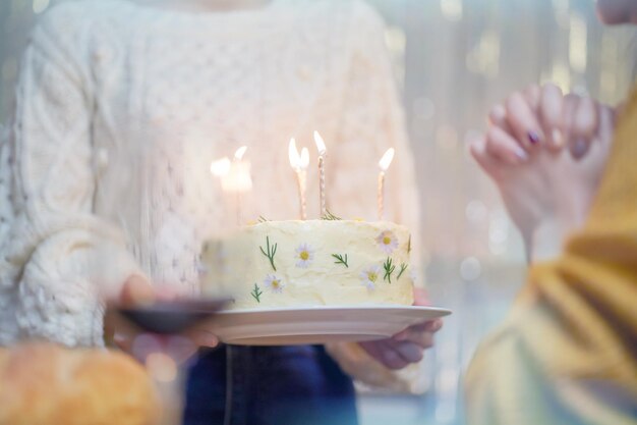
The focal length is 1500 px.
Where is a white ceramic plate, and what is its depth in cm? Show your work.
Position in the image: (314, 324)
Edges: (207, 328), (449, 312)
Size in the image = √((449 - 207)² + (328 - 312)²) = 243 px
Actual size ≈ 19.0 cm
Depth = focal length × actual size / size in the image = 1500 × 19.0 / 243 = 117.3 cm
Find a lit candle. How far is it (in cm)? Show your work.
Position in the image: (322, 171)
Edges: (317, 131), (324, 215)
Size in the image = √((324 - 317)² + (215 - 131)²) = 84 px
Actual size ≈ 7.4 cm
Depth = focal length × actual size / size in the image = 1500 × 7.4 / 84 = 132.1 cm
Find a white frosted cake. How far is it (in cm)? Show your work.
Position in the image: (311, 265)
Edges: (204, 265), (407, 263)
Size in the image = √((407 - 204)² + (265 - 263)²) = 203 px
Actual size ≈ 16.0 cm
Depth = focal length × actual size / size in the image = 1500 × 16.0 / 203 = 118.2 cm
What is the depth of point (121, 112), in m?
1.359
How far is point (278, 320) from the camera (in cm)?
116.3
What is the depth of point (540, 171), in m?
1.145
